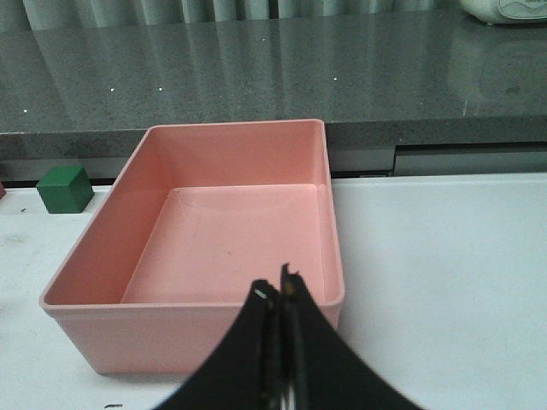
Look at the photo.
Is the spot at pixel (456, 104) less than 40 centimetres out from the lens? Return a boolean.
False
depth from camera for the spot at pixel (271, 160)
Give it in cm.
60 centimetres
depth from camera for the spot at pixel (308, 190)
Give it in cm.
61 centimetres
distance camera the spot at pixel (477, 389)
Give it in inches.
14 inches
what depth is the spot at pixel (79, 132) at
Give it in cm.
61 centimetres
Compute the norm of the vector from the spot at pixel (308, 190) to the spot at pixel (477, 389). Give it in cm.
32 centimetres
